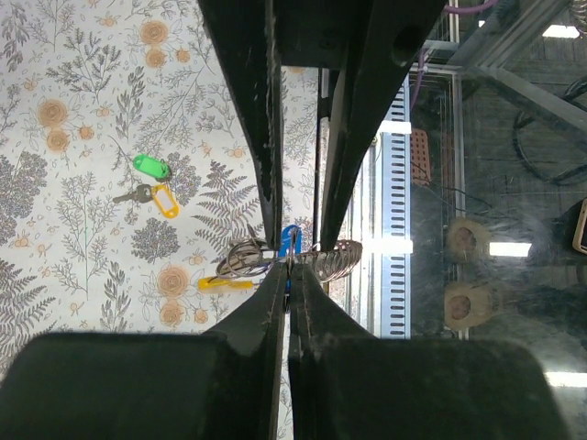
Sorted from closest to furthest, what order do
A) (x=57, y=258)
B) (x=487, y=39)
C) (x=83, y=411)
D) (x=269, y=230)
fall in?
(x=83, y=411) < (x=269, y=230) < (x=57, y=258) < (x=487, y=39)

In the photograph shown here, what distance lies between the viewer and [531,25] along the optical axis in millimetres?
561

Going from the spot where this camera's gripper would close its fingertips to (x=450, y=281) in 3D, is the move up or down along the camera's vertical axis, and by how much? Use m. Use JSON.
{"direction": "down", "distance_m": 0.059}

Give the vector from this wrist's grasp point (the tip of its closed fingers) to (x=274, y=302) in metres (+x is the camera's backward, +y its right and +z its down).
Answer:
(0.053, -0.002, 0.002)

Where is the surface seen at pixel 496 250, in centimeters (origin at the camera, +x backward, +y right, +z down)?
(-49.6, 28.1, 3.6)

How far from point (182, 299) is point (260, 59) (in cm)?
41.3

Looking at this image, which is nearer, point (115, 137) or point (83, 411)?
point (83, 411)

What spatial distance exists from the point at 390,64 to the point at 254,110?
40 mm

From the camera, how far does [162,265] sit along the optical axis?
465 millimetres

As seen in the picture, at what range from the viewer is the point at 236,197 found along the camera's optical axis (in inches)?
19.07

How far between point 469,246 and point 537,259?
102 mm

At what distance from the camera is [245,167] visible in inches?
19.35

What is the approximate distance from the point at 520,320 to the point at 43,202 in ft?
2.171

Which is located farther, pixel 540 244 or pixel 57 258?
pixel 540 244

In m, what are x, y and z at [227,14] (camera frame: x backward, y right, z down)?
(-0.089, -0.017, -0.053)

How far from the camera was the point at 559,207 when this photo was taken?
512mm

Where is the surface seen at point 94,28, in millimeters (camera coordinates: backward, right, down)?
(-508, -290, -283)

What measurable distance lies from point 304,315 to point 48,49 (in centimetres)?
60.6

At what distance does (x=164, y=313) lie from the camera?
0.456 meters

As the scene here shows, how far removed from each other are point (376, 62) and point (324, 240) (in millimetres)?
66

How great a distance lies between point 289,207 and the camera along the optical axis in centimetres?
48.7

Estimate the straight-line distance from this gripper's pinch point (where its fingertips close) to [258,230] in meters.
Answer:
0.334

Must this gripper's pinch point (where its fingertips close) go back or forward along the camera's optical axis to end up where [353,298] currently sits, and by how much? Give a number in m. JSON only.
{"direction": "forward", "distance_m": 0.324}

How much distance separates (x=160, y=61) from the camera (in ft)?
1.664

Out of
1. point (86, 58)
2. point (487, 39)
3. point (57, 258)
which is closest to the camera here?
point (57, 258)

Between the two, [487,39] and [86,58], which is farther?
[487,39]

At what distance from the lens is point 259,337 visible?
0.071m
